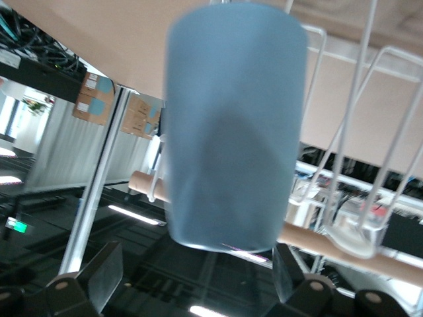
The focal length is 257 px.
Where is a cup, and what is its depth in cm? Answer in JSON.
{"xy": [234, 125], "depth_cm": 10.8}
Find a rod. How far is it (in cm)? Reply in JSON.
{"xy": [311, 237], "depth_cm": 16.6}
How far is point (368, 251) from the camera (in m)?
0.15
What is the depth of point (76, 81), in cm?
78.4
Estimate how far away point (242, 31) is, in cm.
10.3
